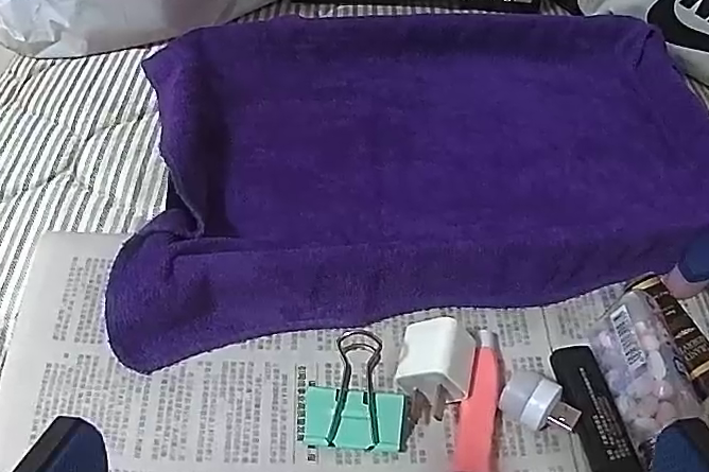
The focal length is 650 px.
If this image were a map with north pointing down, which of the pink tube near (474, 430) or the white plug near (430, 355) would lie further north? the pink tube
If someone said the black stick near (600, 430) is to the right of the white plug near (430, 355) in this photo, would they be wrong? no
Splitting the image with a vertical line between the white plug near (430, 355) and the black stick near (600, 430), is the white plug near (430, 355) in the right or left part? left
